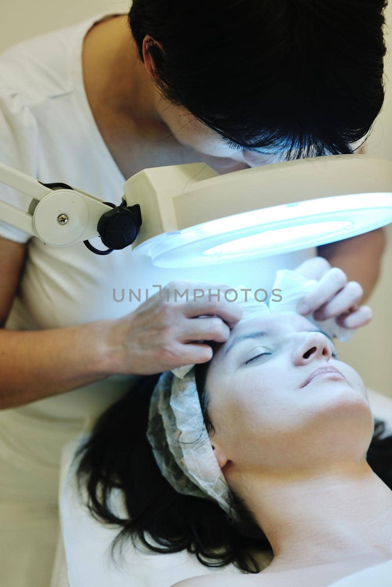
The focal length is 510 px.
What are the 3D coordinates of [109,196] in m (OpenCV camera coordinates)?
(-0.18, -0.20, 1.06)

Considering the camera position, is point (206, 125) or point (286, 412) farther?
point (286, 412)

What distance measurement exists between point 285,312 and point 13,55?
2.54 ft

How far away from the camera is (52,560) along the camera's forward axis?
1.21 m

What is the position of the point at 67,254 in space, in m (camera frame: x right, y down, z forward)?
(-0.27, -0.08, 1.07)

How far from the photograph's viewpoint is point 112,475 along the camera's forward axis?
1255 mm

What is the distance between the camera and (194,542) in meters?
1.13

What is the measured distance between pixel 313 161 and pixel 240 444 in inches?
25.1

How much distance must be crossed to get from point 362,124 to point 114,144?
0.58 metres

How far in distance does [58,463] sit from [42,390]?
17.5 inches

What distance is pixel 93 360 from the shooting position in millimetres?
1017

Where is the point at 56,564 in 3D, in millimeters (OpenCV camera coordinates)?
(-288, 560, 1048)

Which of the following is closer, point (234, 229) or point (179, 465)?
point (234, 229)

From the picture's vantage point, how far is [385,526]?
2.93 feet

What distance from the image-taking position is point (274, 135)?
1.89ft

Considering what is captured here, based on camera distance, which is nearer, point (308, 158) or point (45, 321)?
point (308, 158)

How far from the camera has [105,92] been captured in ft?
3.27

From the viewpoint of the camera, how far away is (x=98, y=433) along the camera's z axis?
1312 mm

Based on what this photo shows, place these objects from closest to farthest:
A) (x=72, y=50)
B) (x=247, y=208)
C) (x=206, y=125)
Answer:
(x=247, y=208)
(x=206, y=125)
(x=72, y=50)

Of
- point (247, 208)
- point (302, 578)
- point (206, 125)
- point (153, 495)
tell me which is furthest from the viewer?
point (153, 495)

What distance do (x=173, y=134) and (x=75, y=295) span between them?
437mm

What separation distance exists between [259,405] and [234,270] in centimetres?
42

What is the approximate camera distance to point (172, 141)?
98cm
